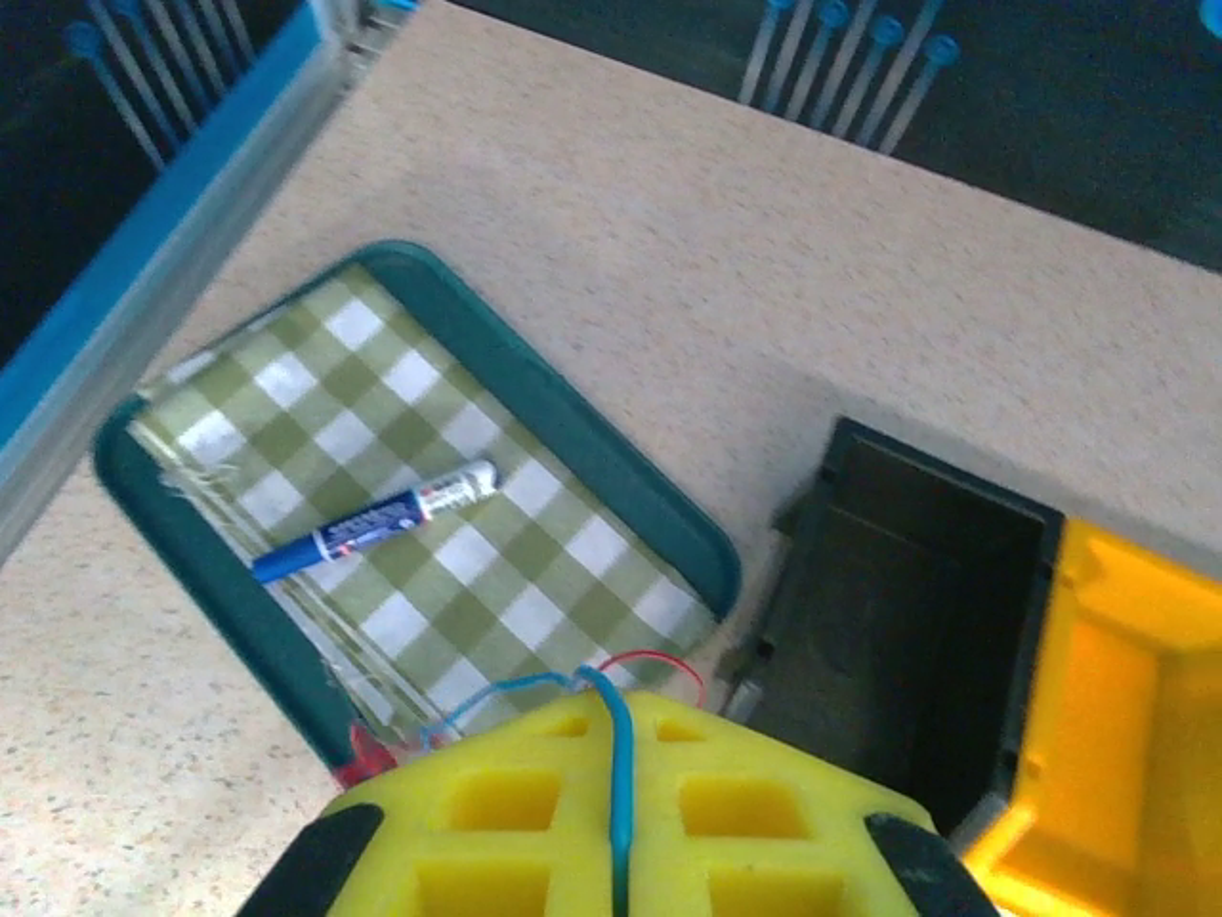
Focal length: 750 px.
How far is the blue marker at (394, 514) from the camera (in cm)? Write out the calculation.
Physical span ≈ 12.8 cm
Opposite edges: (255, 573), (496, 472)
Span in pixels = sqrt((496 - 255)^2 + (573 - 472)^2) = 261 px
Distance from the camera = focal length * physical span / span in pixels = 750 * 12.8 / 261 = 36.8 cm
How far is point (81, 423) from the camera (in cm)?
42.1
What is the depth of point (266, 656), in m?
0.357
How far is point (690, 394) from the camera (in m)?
0.450
